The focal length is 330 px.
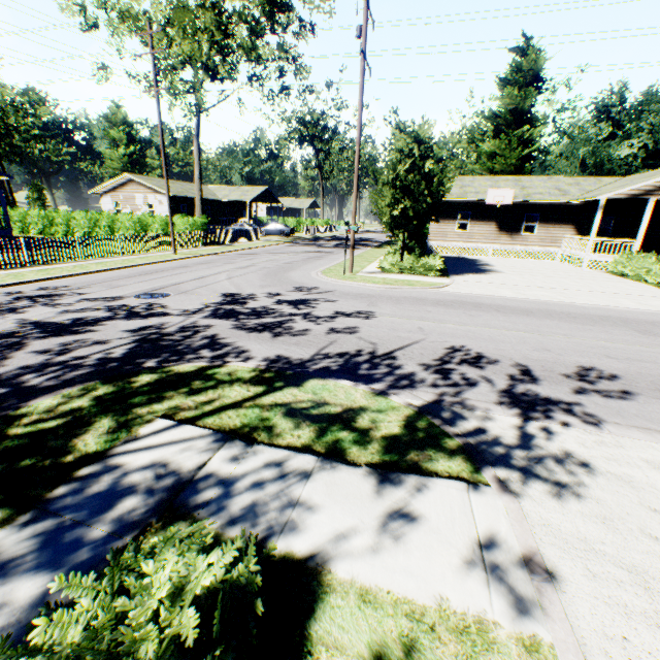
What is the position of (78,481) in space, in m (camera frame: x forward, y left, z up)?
(3.39, 2.58, -1.55)

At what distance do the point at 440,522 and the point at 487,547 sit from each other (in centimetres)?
41

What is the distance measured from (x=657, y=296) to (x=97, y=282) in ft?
77.3

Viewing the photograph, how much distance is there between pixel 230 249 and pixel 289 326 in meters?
19.3

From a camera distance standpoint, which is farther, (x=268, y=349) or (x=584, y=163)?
(x=584, y=163)

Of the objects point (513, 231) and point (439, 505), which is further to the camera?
point (513, 231)

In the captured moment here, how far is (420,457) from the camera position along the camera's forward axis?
3.92 metres

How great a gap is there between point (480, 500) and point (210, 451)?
2.99 meters

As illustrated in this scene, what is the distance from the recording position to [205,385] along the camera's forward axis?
5363 millimetres

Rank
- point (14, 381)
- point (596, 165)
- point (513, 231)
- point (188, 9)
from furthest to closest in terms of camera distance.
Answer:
point (596, 165) > point (513, 231) > point (188, 9) > point (14, 381)

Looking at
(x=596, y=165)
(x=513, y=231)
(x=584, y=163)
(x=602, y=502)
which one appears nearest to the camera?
(x=602, y=502)

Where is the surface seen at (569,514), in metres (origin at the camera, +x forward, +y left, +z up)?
(3.28, -2.38, -1.83)

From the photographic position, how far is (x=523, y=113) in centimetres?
3375

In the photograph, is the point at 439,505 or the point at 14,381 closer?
the point at 439,505

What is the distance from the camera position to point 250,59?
2564 centimetres

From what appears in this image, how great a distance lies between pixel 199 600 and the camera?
201cm

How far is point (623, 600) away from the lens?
2561 mm

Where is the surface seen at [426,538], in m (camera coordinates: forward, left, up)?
(2.93, -0.86, -1.85)

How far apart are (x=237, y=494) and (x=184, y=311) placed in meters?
7.32

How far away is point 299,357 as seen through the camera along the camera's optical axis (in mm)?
6828

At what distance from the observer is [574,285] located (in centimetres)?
1647

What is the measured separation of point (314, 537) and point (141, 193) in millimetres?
47175

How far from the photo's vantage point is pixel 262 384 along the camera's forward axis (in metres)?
5.46
